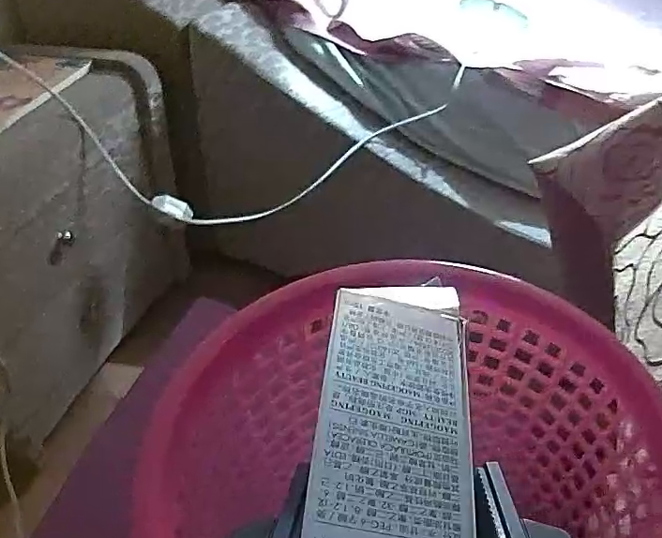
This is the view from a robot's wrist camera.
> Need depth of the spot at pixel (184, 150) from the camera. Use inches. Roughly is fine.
~34 inches.
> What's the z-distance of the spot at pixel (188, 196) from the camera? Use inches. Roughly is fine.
~37 inches.
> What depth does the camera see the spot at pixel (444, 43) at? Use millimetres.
~737 millimetres.
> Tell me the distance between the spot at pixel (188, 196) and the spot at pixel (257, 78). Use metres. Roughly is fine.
~0.26 metres.
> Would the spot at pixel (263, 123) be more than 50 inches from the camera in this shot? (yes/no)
No.
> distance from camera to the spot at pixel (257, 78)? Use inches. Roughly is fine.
~30 inches.
